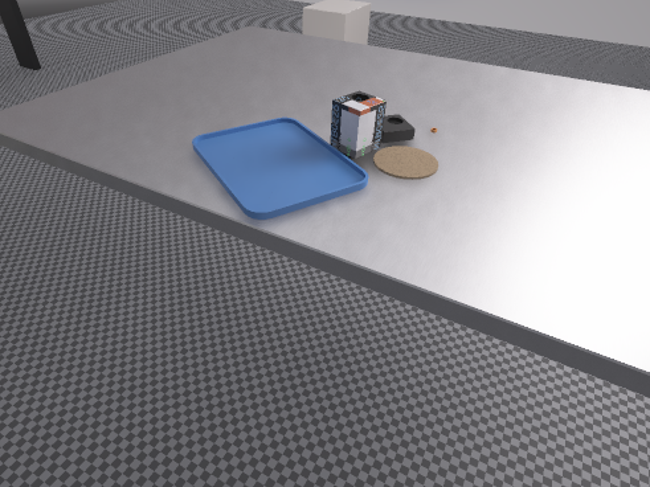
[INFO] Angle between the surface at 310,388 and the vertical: 90 deg
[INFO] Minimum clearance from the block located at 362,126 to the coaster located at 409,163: 10 mm
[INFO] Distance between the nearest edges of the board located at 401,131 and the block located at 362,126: 14 mm
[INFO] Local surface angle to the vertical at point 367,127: 0 deg
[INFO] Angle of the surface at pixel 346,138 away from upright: 0 deg
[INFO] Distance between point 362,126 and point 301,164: 107 mm
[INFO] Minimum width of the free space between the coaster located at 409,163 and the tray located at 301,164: 31 mm
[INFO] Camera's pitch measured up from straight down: 51 deg
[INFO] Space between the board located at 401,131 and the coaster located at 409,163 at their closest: 22 mm
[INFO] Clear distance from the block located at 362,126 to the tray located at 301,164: 8 mm
